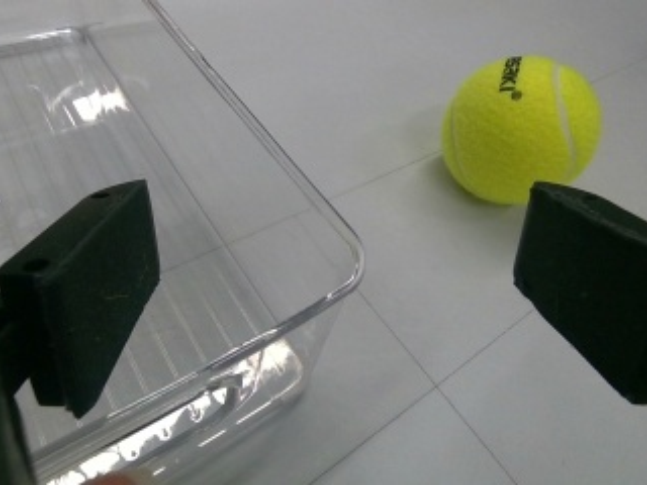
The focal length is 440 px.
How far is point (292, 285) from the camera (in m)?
0.17
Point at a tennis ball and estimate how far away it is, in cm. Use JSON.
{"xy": [522, 122], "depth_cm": 17.4}
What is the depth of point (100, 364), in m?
0.08
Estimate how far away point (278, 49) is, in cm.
27.6
